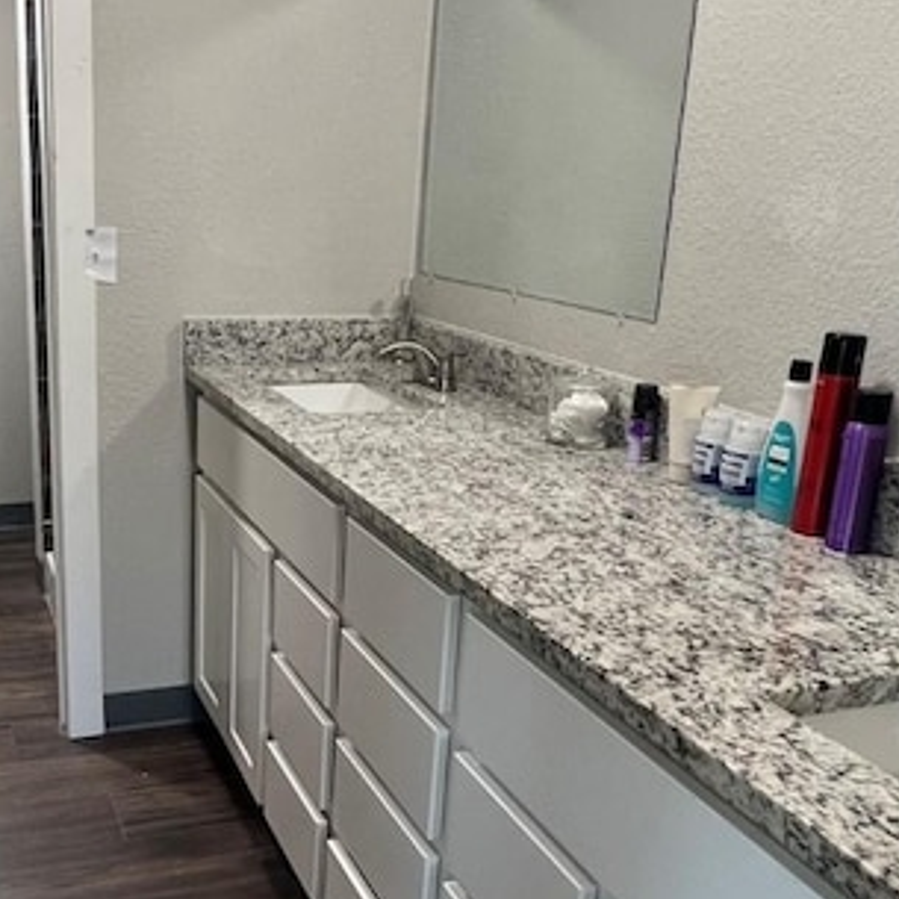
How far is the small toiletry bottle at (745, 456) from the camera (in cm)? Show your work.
Edge pixels: (749, 414), (731, 501)
Real size ≈ 13.3 cm
Size in pixels = √((749 - 731)² + (501 - 414)²) = 89 px
Focal length ≈ 1050 px
Depth = focal length × real size / size in pixels = 1050 × 13.3 / 89 = 156.9 cm
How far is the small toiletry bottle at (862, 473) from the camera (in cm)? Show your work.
Edge pixels: (875, 387), (847, 557)
Real size ≈ 22.2 cm
Size in pixels = √((875 - 847)² + (557 - 387)²) = 172 px
Depth = focal length × real size / size in pixels = 1050 × 22.2 / 172 = 135.5 cm
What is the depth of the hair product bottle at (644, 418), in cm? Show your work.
Edge pixels: (649, 382), (641, 465)
Real size ≈ 14.0 cm
Size in pixels = √((649 - 641)² + (465 - 382)²) = 83 px
Depth = focal length × real size / size in pixels = 1050 × 14.0 / 83 = 177.1 cm
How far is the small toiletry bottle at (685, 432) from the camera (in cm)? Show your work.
Edge pixels: (692, 383), (686, 479)
Real size ≈ 15.5 cm
Size in pixels = √((692 - 686)² + (479 - 383)²) = 96 px
Depth = focal length × real size / size in pixels = 1050 × 15.5 / 96 = 169.5 cm
